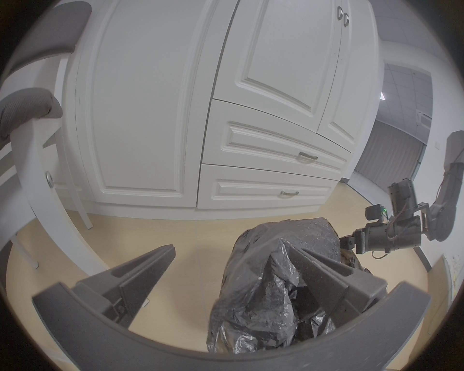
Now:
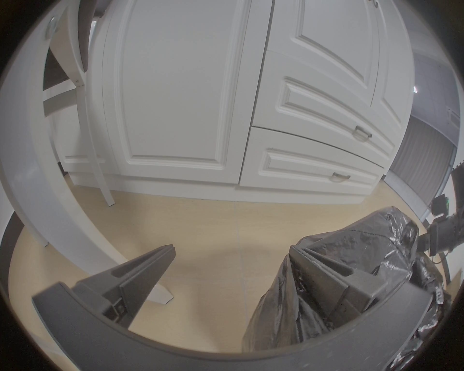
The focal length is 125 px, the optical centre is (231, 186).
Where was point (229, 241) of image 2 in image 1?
[190, 255]
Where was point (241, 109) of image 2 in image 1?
[192, 151]
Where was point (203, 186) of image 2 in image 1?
[167, 210]
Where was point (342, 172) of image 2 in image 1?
[290, 190]
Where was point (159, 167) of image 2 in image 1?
[129, 196]
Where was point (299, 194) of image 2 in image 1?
[252, 210]
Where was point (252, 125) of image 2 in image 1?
[202, 163]
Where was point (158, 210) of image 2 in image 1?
[131, 231]
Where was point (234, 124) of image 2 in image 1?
[187, 163]
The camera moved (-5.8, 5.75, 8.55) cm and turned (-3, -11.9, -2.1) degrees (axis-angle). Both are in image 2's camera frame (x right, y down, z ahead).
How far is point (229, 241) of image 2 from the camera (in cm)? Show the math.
In image 1: (190, 255)
Lens distortion: too large to triangulate
Estimated depth ~ 32.2 cm
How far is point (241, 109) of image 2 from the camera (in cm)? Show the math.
In image 1: (192, 151)
Lens distortion: too large to triangulate
Estimated depth ~ 25.9 cm
